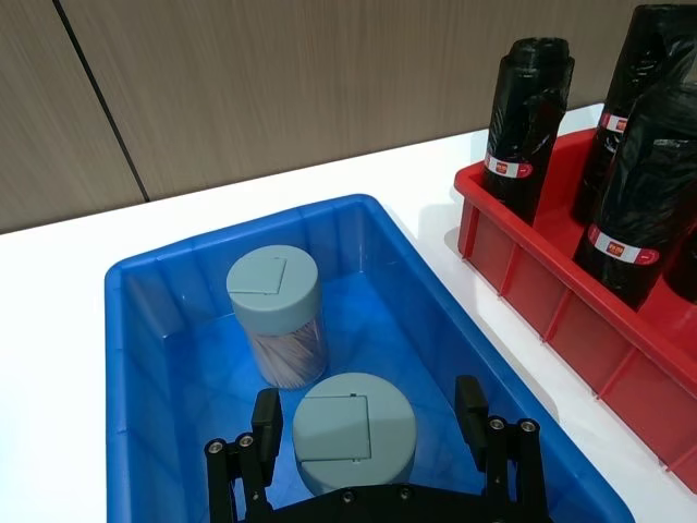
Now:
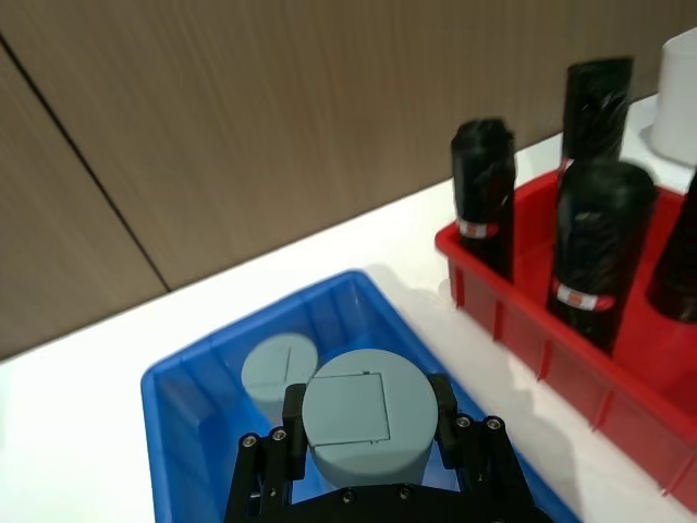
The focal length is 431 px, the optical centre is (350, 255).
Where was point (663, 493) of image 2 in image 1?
[665, 469]
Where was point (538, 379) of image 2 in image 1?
[542, 342]
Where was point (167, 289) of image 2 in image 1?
[145, 198]
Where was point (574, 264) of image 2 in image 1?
[628, 205]
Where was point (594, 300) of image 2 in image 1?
[636, 252]
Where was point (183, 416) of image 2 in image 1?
[150, 324]
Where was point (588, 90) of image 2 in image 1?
[657, 33]
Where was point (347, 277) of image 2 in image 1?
[355, 201]
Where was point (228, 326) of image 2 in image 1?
[214, 232]
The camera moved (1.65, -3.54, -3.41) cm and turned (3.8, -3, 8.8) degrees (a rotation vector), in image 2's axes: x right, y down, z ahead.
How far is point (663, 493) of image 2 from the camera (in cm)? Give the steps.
Same point in image 1: (665, 469)
Lens distortion: small
Without the rotation = (665, 469) rotated by (-3.8, 3, -8.8) degrees = (747, 459)
Parallax in x = 747 - 663 = 84 px
Pixels from centre = 747 - 350 = 397 px
Depth = (focal length · move right - pixels from centre · move ahead) / parallax = (431 · 1.65 - 397 · (-3.41)) / 84 = (711.15 - (-1353.77)) / 84 = 2064.92 / 84 = 24.6 cm
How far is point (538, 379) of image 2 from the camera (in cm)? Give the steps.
Same point in image 1: (542, 342)
Lens distortion: small
Without the rotation = (542, 342) rotated by (-3.8, 3, -8.8) degrees = (586, 341)
Parallax in x = 586 - 538 = 48 px
Pixels from centre = 586 - 350 = 236 px
Depth = (focal length · move right - pixels from centre · move ahead) / parallax = (431 · 1.65 - 236 · (-3.41)) / 48 = (711.15 - (-804.76)) / 48 = 1515.91 / 48 = 31.6 cm
